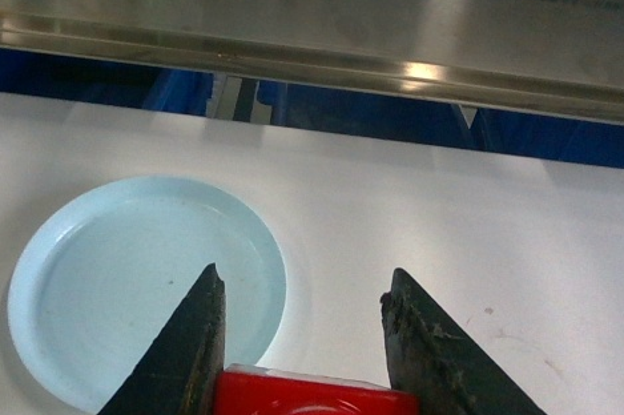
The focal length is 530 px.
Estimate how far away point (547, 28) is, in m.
0.379
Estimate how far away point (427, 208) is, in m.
0.451
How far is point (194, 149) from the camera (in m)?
0.472
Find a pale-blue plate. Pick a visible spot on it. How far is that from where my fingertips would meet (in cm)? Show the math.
Where the fingertips would meet: at (302, 281), depth ≈ 10.1 cm
Pale-blue plate: at (107, 270), depth ≈ 37.6 cm
Ahead = object depth - fingertip depth = 37.6 - 10.1 = 27.5 cm
Right of the fingertips ≈ -11.4 cm
Down from the fingertips ≈ 5.5 cm
Straight-line distance = √(ahead² + right² + down²) = √(27.5² + (-11.4)² + 5.5²) = 30.3 cm
